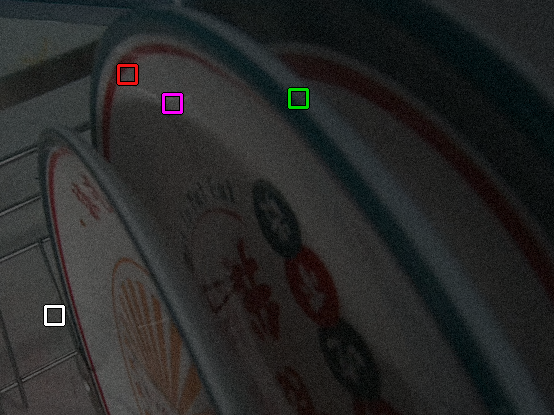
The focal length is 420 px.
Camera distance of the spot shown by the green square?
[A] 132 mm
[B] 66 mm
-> B
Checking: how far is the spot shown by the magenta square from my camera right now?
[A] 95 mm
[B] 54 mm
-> A
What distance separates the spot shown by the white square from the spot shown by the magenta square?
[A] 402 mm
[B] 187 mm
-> B
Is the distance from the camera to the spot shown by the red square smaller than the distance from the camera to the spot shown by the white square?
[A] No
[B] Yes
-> B
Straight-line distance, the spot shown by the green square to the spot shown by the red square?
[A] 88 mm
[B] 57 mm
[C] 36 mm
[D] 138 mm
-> B
